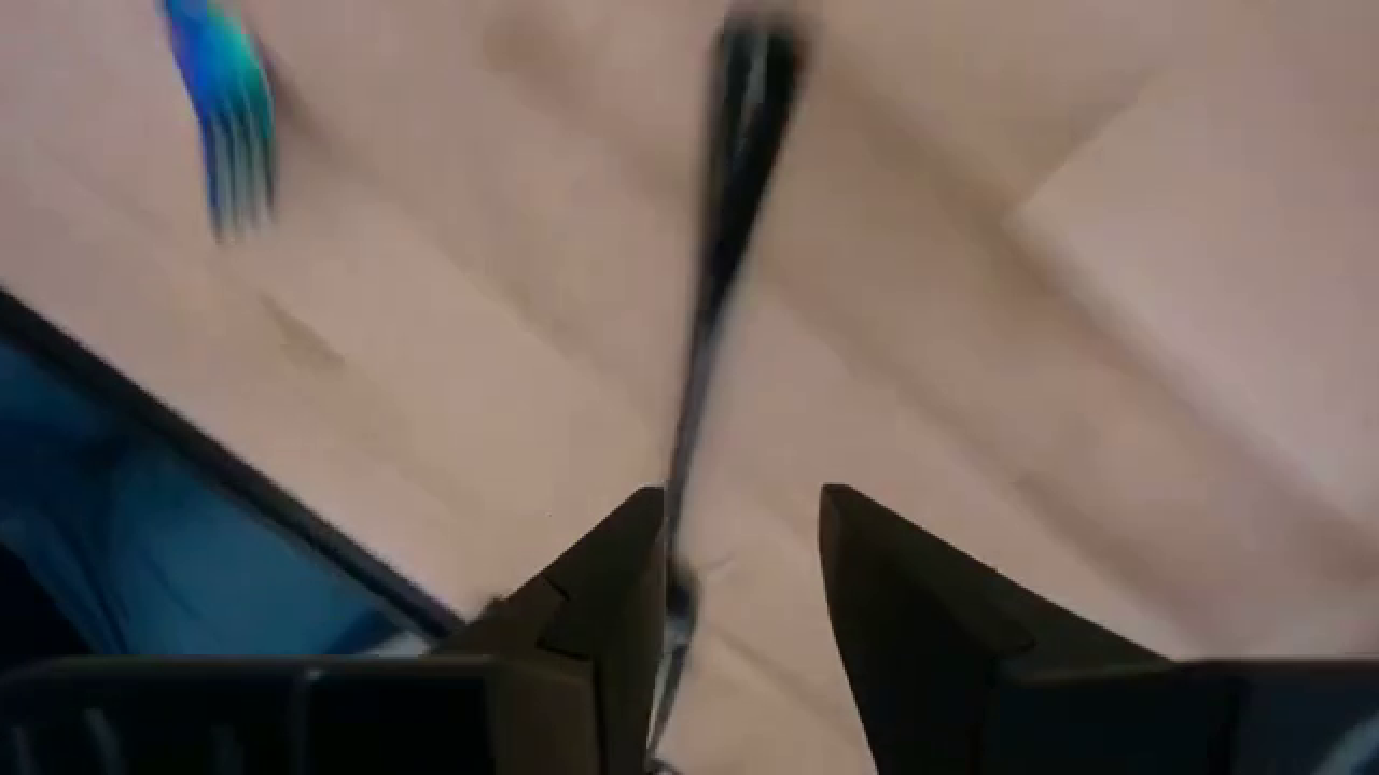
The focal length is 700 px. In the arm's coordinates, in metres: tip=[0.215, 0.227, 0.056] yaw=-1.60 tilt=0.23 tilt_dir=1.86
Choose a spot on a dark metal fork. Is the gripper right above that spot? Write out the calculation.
Dark metal fork: pixel (722, 280)
Spot straight below the gripper: (788, 361)
Error right in the picture ~ -0.016 m
Error up in the picture ~ 0.019 m
Picture right, in the arm's axes = (cos(yaw), sin(yaw)) = (cos(-1.60), sin(-1.60)) = (-0.029, -1.000)
Picture up, in the arm's axes = (-sin(yaw), cos(yaw)) = (1.000, -0.029)
Move = error right * picture right + error up * picture up = -0.016 * (-0.029, -1.000) + 0.019 * (1.000, -0.029) = (0.019, 0.015) m
New position = tip + move = (0.215, 0.227) + (0.019, 0.015) = (0.234, 0.242) m
Length of the move = sqrt(0.019**2 + 0.015**2) = 0.024 m
Lined up (within 0.02 m)? 0.024 >= 0.02, so no
